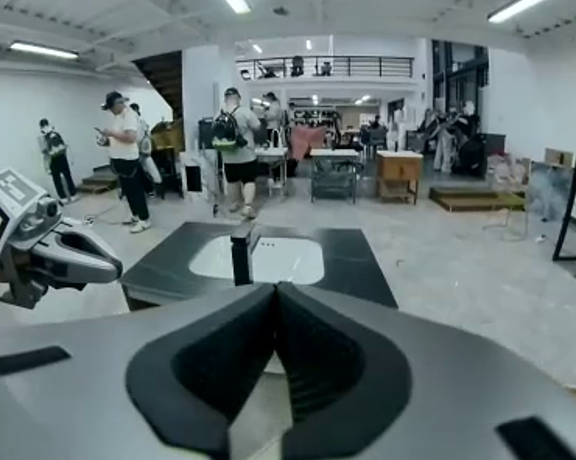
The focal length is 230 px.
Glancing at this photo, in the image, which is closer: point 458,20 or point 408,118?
point 458,20

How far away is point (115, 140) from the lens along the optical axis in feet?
7.10

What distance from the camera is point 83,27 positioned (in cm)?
200.0

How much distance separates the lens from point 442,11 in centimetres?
205.8

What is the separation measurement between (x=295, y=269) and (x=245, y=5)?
283.9 cm

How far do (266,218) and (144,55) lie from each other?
394.6 cm

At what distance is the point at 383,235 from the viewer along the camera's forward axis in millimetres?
2625

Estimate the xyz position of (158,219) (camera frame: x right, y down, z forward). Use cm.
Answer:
(-177.6, -8.1, 302.5)

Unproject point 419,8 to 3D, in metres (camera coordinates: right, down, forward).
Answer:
(1.898, -2.937, 2.094)

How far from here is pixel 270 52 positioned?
3.95m

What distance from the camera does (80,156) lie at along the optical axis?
13.731ft

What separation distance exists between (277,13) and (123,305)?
3.27 meters

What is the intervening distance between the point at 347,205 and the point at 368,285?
294.5 cm

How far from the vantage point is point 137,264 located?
29.85 inches

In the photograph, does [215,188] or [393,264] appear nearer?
[393,264]

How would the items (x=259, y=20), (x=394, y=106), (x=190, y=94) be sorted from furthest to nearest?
(x=394, y=106), (x=190, y=94), (x=259, y=20)

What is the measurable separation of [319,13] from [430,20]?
73.13 inches

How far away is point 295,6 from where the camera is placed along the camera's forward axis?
232.3cm

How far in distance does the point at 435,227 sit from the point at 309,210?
1693 millimetres

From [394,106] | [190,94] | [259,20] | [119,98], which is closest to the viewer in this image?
[119,98]

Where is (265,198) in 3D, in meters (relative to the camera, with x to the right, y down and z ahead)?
(-0.376, -0.523, 3.899)

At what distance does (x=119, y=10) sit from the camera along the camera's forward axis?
6.026 feet
